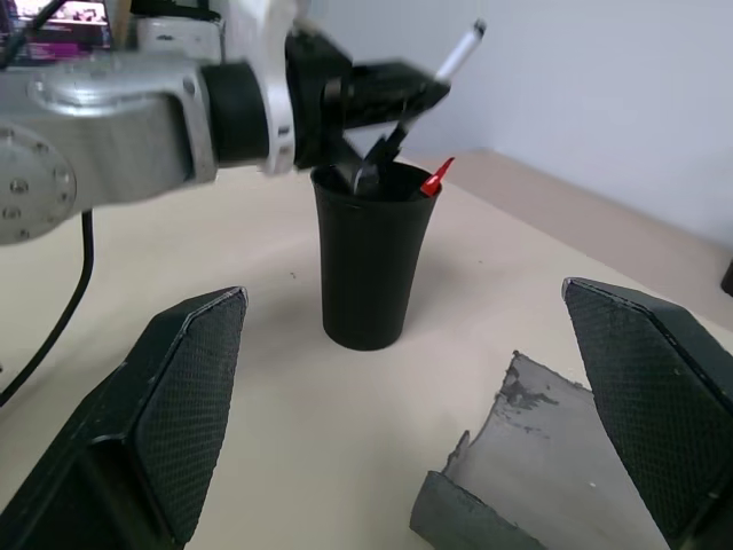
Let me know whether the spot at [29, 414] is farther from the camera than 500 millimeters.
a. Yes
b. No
b
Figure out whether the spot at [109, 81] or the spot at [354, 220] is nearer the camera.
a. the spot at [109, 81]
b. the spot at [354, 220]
a
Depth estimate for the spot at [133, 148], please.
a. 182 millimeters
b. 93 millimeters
a
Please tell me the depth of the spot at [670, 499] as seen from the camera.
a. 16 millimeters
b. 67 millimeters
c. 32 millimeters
b
